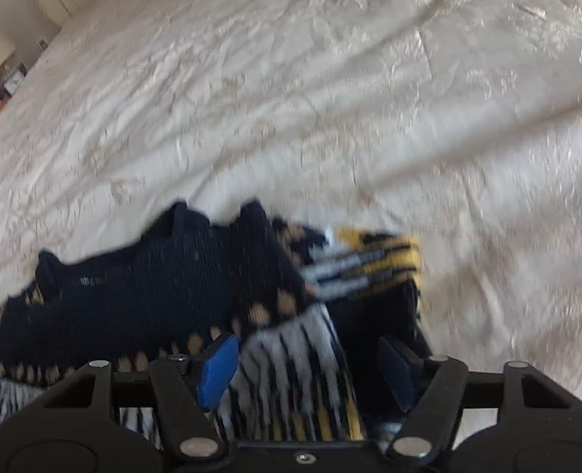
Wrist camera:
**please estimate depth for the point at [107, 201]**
12.4 in

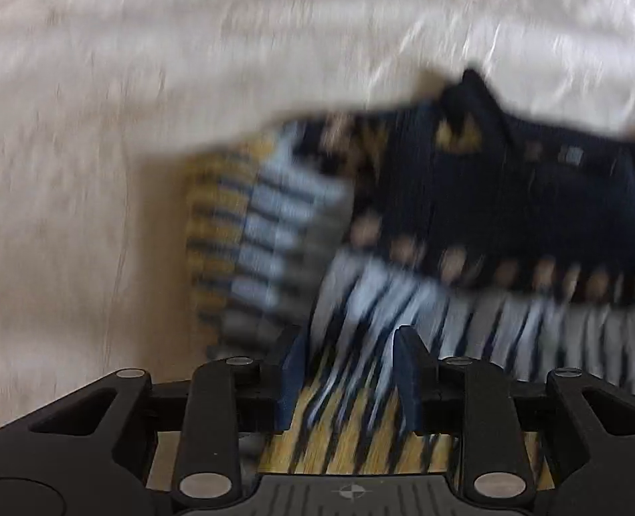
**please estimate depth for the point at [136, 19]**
9.8 in

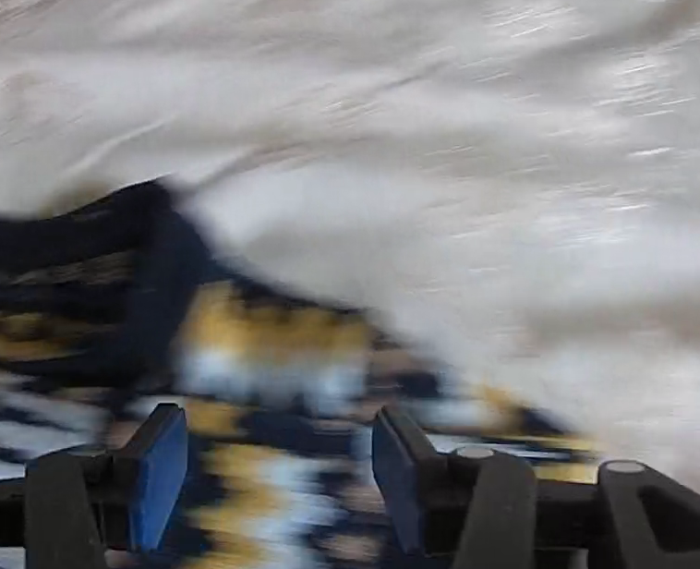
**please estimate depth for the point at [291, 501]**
7.7 in

